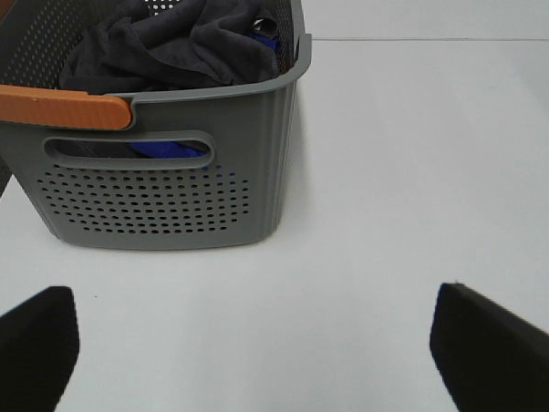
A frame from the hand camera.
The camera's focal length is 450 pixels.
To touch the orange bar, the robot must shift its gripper 12.7 cm left, 2.6 cm up and 18.9 cm forward.
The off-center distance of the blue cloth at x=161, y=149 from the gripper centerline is 8.7 cm left.
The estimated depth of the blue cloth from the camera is 44.3 cm.
